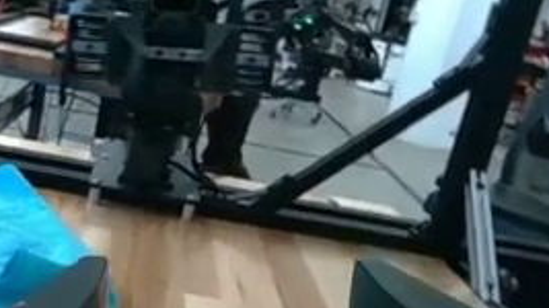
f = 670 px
Find the distance between pixel 15,241 and the camera.
A. 0.96 m
B. 0.55 m
C. 1.65 m
D. 0.32 m
-> B
Find the distance between pixel 323,216 and the camera.
A. 0.24 m
B. 0.83 m
C. 0.45 m
-> B
Find the distance between pixel 177,270 and the camera.
A. 0.15 m
B. 0.60 m
C. 0.38 m
D. 0.24 m
-> B
Find the distance between pixel 1,292 and the camera.
A. 1.81 m
B. 3.69 m
C. 0.43 m
D. 0.88 m
-> C
